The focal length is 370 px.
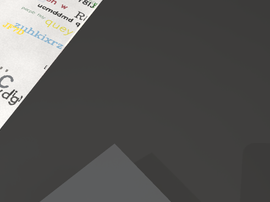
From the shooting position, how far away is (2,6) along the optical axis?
234 mm

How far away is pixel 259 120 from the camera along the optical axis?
0.229 m

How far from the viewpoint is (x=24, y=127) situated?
0.629 ft

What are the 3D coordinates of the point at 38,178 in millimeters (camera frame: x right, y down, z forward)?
(-46, 37, 179)

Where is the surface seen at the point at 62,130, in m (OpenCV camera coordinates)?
(-0.038, 0.015, 0.195)

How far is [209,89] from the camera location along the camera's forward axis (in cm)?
23.4

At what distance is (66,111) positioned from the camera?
7.96 inches

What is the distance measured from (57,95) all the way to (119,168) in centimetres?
7.9

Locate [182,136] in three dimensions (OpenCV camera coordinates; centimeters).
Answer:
(2.7, 2.0, 21.0)

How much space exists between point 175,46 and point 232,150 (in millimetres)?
81

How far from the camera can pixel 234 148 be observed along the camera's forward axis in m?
0.214

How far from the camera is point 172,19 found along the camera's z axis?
10.37 inches

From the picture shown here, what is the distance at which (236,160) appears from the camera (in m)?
0.209

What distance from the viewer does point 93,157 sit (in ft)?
0.625
